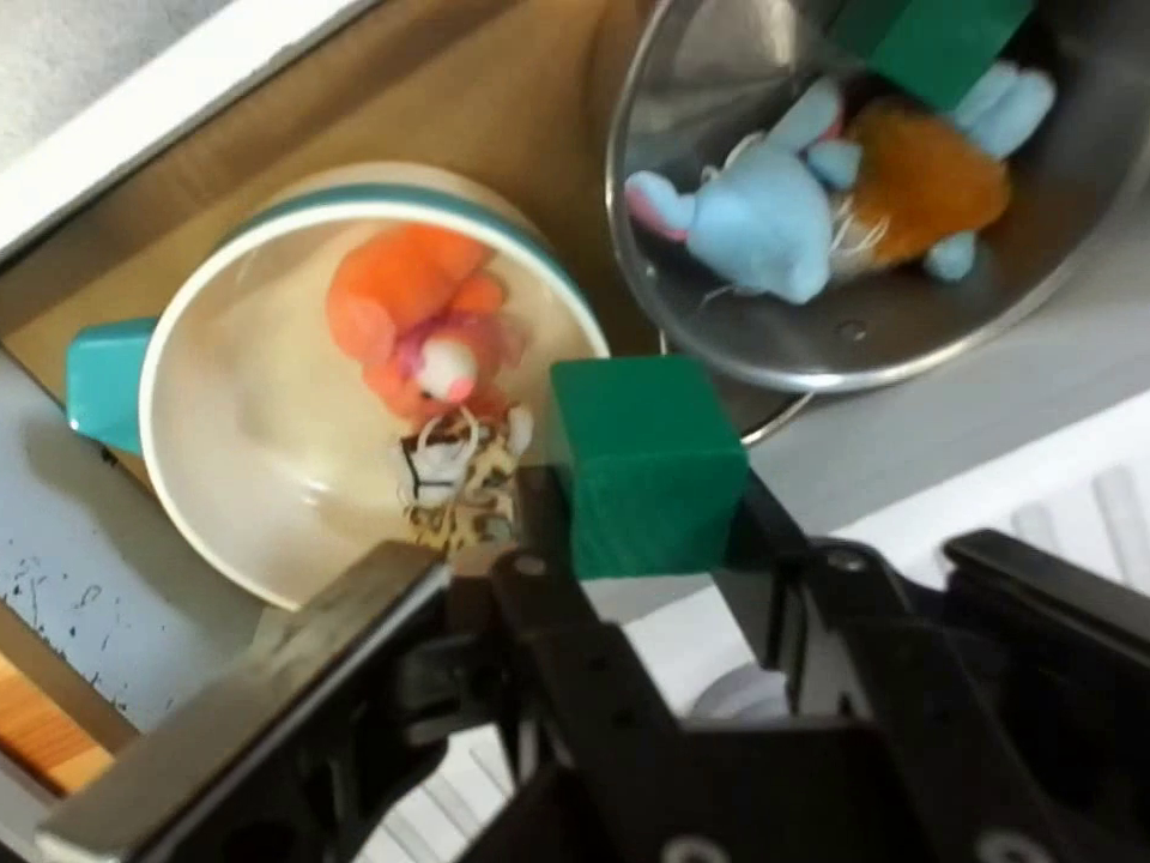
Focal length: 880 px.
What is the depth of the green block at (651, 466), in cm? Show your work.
Real span ≈ 3.0 cm
Opposite edges: (571, 476), (749, 454)
Apparent span = √((749 − 571)² + (476 − 454)²) = 179 px
Distance = focal length × real span / apparent span = 880 × 3.0 / 179 = 14.7 cm
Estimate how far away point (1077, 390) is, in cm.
20.6
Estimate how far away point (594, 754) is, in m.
0.082
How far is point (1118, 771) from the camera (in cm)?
10.7
